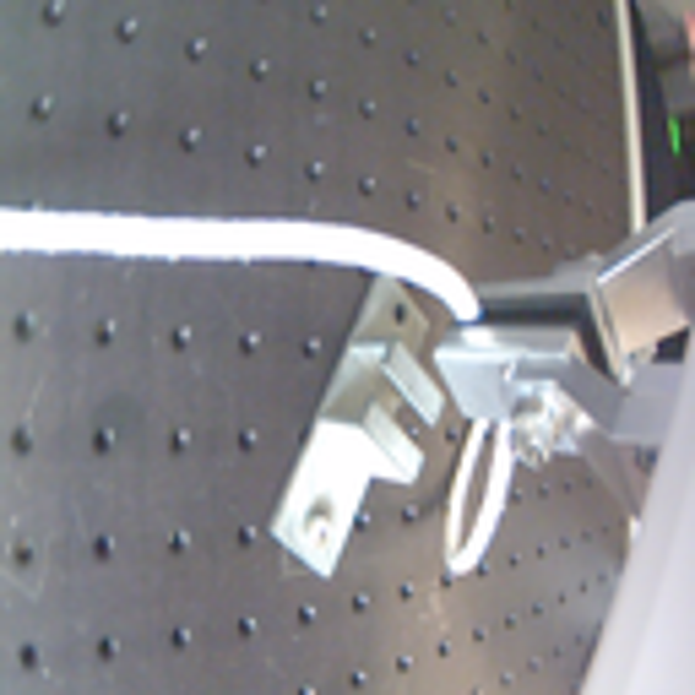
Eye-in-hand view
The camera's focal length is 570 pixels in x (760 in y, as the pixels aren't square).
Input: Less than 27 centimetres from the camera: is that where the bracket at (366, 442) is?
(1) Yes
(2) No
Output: 1
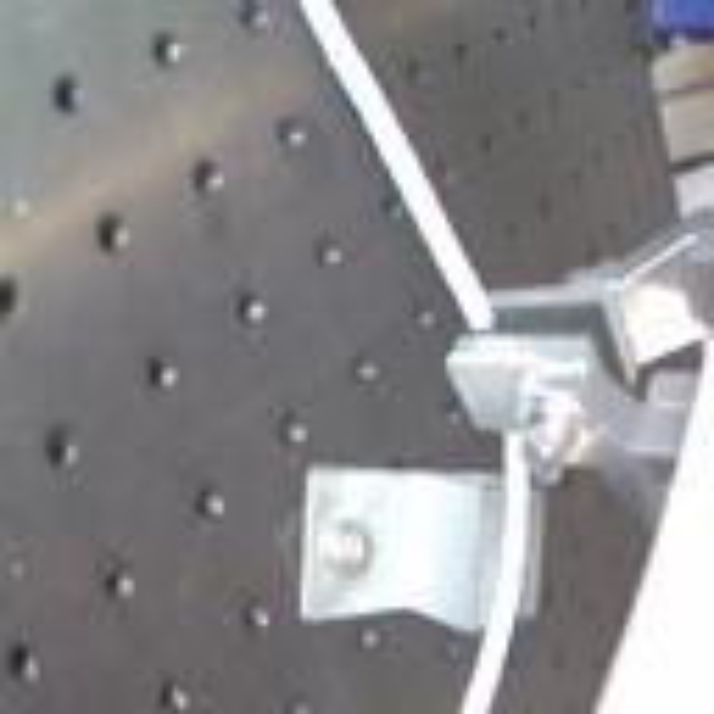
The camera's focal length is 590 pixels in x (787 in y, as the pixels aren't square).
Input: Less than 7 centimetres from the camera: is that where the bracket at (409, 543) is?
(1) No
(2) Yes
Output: 1
